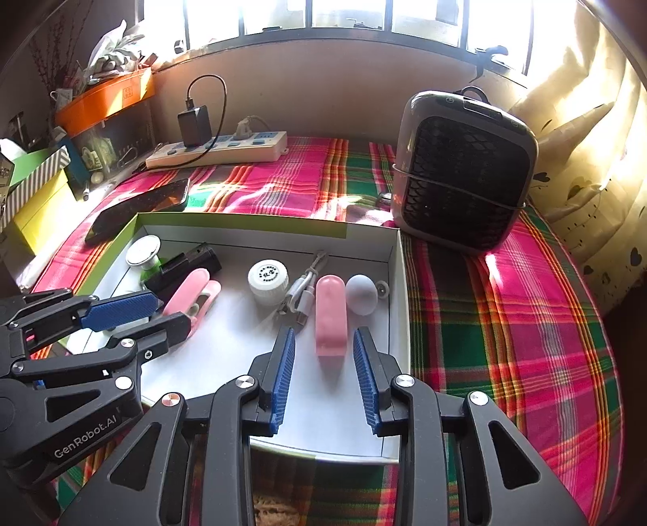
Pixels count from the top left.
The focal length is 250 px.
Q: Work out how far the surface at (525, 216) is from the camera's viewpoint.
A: About 10.7 inches.
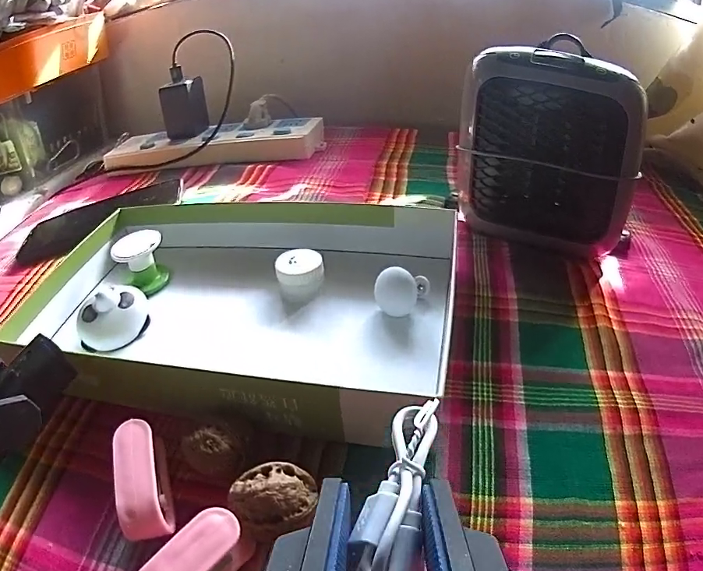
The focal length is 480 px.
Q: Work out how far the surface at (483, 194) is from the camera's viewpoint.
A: About 11.9 inches.
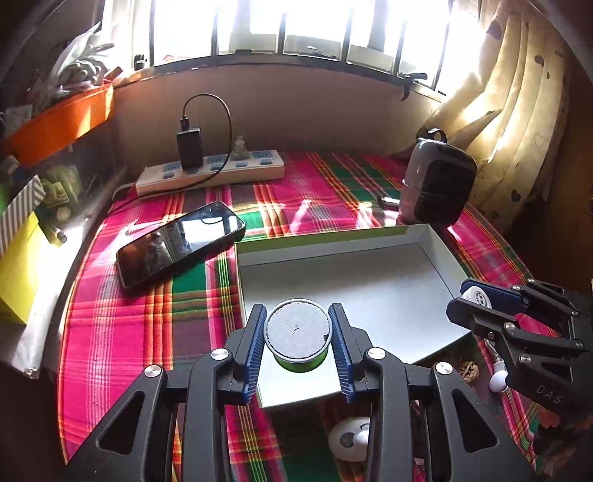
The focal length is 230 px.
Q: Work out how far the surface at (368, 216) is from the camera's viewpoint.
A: About 12.5 inches.
